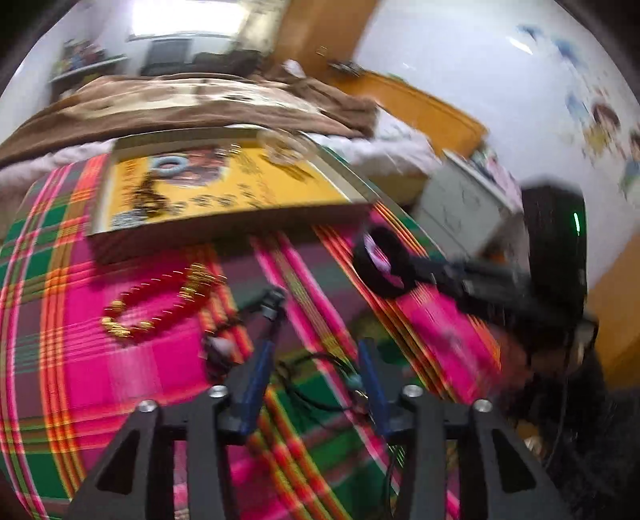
depth order point [188, 345] vs point [273, 86] - farther: Point [273, 86].
depth order point [235, 161] vs point [424, 97] - farther: Point [424, 97].
depth order point [394, 405] vs point [197, 172] - farther: Point [197, 172].
